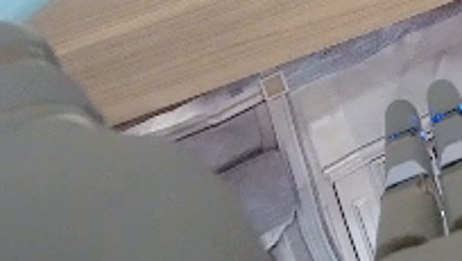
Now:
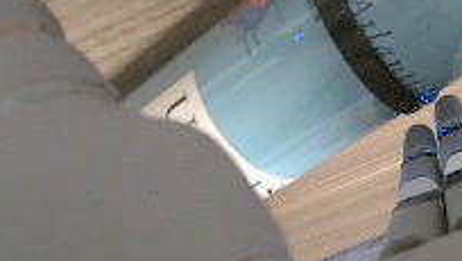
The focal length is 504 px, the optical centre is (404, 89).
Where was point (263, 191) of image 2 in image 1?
out of view
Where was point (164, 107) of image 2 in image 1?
out of view
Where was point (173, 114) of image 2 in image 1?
out of view
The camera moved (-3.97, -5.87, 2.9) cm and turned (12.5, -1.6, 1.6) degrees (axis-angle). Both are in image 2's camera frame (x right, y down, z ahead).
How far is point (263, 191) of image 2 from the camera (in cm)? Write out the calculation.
Match in image 1: out of view, so can't triangulate
Depth ~ 17.2 cm
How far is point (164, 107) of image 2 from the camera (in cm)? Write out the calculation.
Match in image 1: out of view, so can't triangulate
Depth ~ 15.9 cm
